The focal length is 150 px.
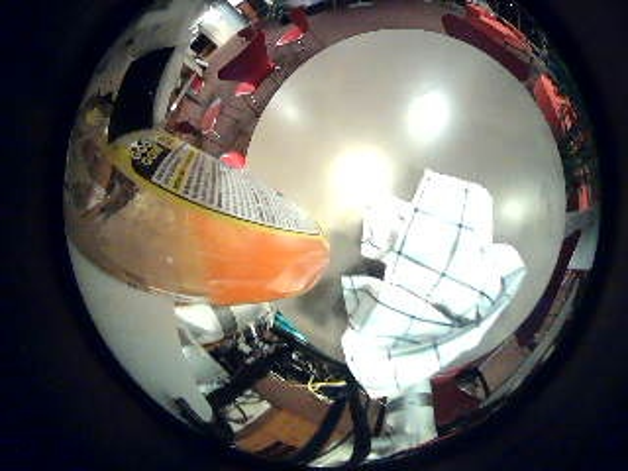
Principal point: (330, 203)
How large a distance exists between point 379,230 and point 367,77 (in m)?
0.352

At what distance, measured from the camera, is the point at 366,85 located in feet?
0.943

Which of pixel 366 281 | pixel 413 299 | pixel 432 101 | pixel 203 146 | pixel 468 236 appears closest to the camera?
pixel 468 236

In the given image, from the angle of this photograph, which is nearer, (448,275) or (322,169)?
(448,275)

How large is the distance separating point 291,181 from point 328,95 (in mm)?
229

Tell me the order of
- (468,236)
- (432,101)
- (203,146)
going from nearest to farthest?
(468,236) → (432,101) → (203,146)

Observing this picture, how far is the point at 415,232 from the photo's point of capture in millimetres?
157

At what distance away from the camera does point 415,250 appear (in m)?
0.151

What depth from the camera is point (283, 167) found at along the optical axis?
1.028 feet

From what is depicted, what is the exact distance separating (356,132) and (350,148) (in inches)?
1.43

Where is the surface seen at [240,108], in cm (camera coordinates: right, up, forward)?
(-138.7, 133.6, 173.2)

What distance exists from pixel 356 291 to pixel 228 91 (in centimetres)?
304.1

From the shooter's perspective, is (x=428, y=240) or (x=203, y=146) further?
(x=203, y=146)

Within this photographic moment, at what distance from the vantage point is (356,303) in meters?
0.215

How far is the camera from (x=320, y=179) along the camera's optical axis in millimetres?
280

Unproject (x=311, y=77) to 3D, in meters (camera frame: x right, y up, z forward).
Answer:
(-0.067, 0.351, 0.346)

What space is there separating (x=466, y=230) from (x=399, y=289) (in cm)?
11.0

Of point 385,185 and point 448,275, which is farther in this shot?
point 385,185

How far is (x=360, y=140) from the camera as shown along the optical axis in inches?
10.59

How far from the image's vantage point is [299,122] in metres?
0.324

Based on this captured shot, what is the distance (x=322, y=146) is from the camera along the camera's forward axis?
292mm

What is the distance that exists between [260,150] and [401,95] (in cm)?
36.1

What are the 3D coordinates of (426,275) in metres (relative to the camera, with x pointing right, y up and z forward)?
(0.109, -0.090, 0.143)
